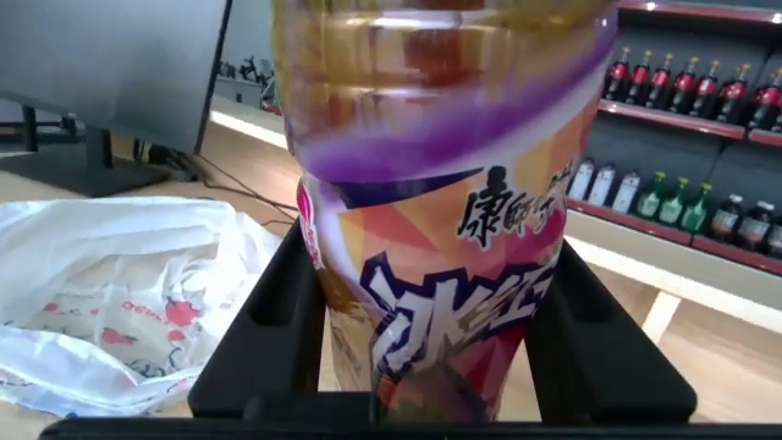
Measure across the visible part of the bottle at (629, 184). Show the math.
True span ≈ 17.4 cm
Endpoints: (619, 210), (635, 169)
Apparent span = sqrt((635 - 619)^2 + (210 - 169)^2) = 44 px
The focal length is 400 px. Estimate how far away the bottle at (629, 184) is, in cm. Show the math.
Distance from the camera = focal length * true span / apparent span = 400 * 17.4 / 44 = 158.2 cm
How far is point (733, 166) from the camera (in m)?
1.584
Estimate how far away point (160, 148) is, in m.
0.859
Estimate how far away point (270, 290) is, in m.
0.087
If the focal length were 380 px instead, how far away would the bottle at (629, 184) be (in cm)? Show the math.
Distance from the camera = focal length * true span / apparent span = 380 * 17.4 / 44 = 150.3 cm
